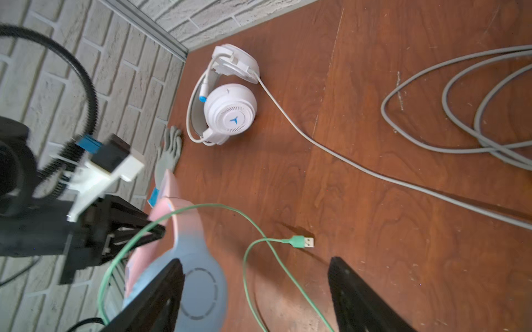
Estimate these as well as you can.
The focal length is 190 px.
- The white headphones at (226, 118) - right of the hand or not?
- no
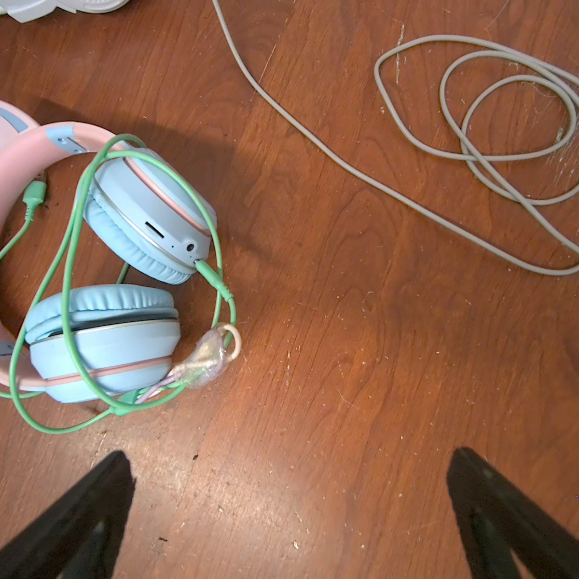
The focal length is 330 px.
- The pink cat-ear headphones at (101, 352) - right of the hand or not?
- no
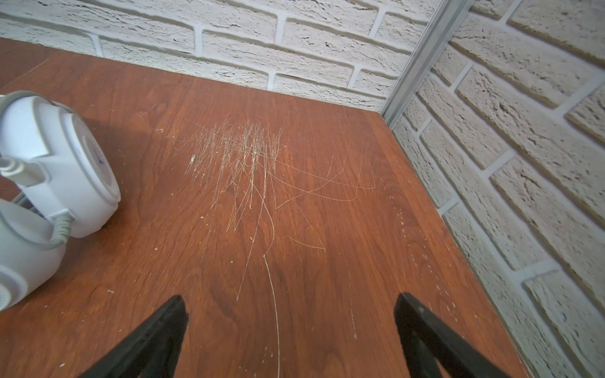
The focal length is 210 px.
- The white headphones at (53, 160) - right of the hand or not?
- no
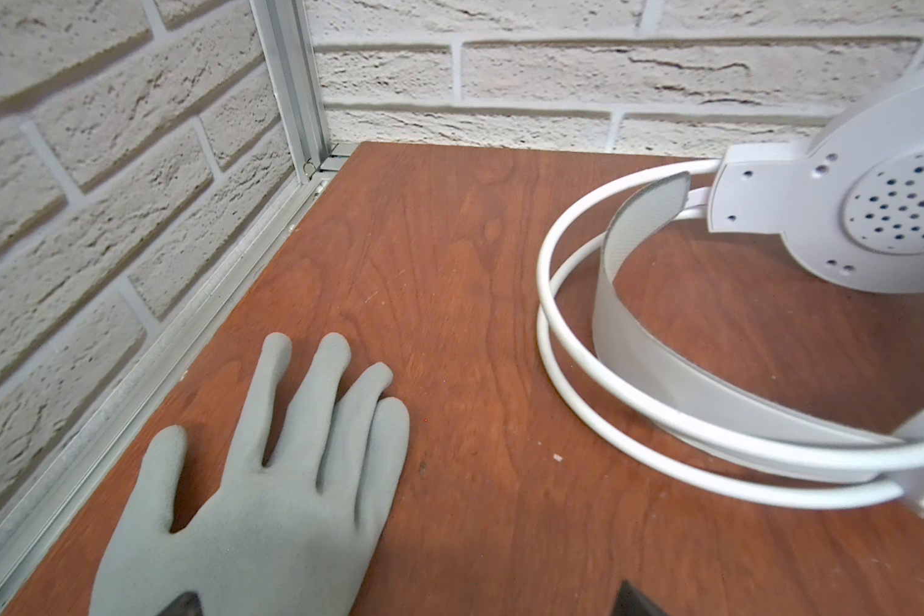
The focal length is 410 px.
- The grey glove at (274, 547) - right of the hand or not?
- no
